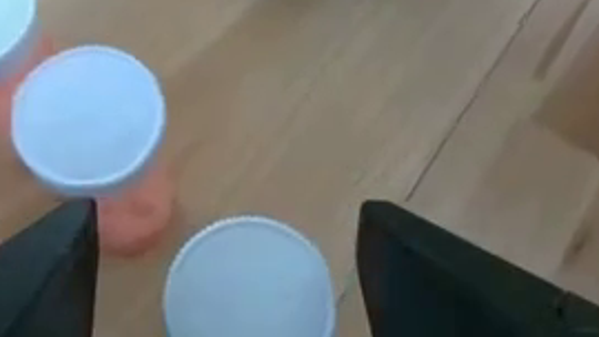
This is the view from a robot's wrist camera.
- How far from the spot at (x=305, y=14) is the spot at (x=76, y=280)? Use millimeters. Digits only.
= 124
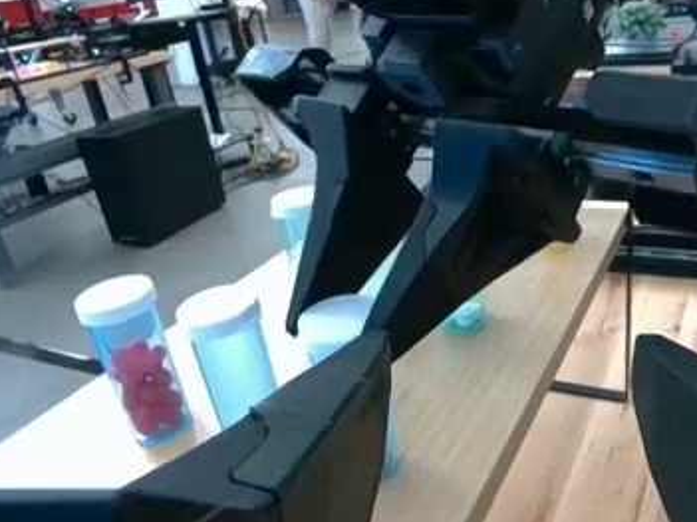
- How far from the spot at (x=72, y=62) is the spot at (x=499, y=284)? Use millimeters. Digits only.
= 3839
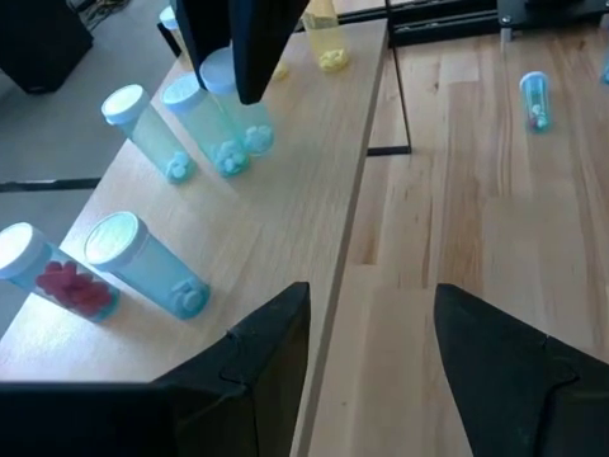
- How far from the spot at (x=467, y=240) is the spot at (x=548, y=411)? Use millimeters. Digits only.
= 306
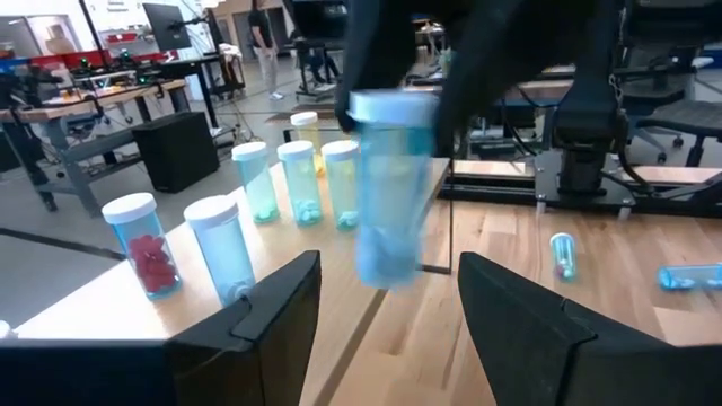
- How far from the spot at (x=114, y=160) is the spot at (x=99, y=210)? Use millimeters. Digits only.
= 618
